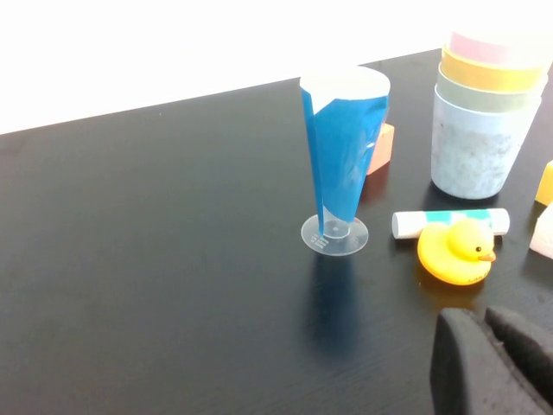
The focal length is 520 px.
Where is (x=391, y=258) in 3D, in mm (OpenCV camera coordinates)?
(83, 33, 390)

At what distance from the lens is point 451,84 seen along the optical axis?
0.399 metres

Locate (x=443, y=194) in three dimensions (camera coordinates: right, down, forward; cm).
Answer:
(14.4, -1.7, 46.2)

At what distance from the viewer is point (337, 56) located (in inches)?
28.54

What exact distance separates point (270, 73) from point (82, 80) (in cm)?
23.3

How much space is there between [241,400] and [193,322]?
66mm

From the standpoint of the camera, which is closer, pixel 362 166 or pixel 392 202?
pixel 362 166

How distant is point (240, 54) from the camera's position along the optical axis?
0.650 meters

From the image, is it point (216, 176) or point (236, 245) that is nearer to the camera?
point (236, 245)

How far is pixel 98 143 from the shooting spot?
21.07 inches

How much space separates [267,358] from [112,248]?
15.8 centimetres

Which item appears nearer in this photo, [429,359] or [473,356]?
[473,356]

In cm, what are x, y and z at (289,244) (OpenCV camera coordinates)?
(0.8, 2.3, 40.3)

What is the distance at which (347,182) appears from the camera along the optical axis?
36.4 cm

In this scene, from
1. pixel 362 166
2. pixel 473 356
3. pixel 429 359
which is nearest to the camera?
pixel 473 356

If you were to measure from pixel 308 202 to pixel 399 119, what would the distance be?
0.653ft

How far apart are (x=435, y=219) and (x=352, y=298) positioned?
0.097 metres

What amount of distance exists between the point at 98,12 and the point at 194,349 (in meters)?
0.392

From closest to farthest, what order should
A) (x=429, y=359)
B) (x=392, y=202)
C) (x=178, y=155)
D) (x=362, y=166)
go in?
(x=429, y=359)
(x=362, y=166)
(x=392, y=202)
(x=178, y=155)

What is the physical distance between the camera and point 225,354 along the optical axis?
31.6 cm

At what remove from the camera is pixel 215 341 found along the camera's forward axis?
324 millimetres

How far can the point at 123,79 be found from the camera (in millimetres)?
595

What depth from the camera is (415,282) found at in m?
0.368
